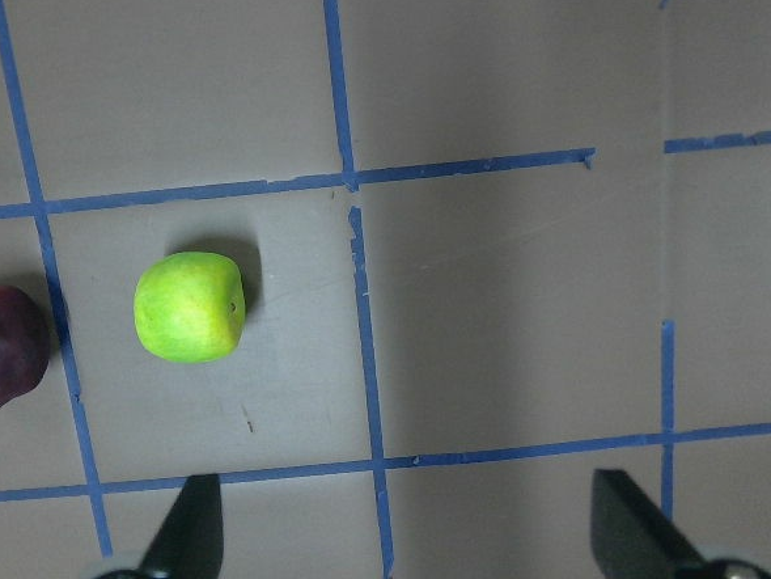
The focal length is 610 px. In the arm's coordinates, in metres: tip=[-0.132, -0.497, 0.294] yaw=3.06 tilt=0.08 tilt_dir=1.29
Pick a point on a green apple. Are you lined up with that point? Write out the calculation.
Green apple: at (190, 294)
Going straight down, the gripper lands at: (380, 263)
Error right in the picture ≈ -0.128 m
Error up in the picture ≈ -0.004 m
Picture right, in the arm's axes = (cos(yaw), sin(yaw)) = (cos(3.06), sin(3.06)) = (-0.997, 0.082)
Picture up, in the arm's axes = (-sin(yaw), cos(yaw)) = (-0.082, -0.997)
Move = error right * picture right + error up * picture up = -0.128 * (-0.997, 0.082) + (-0.004) * (-0.082, -0.997) = (0.128, -0.007) m
Target = tip + move = (-0.132, -0.497) + (0.128, -0.007) = (-0.004, -0.504) m
Length of the move = sqrt(0.128^2 + (-0.007)^2) = 0.128 m
Lined up (within 0.02 m)? 0.128 >= 0.02, so no
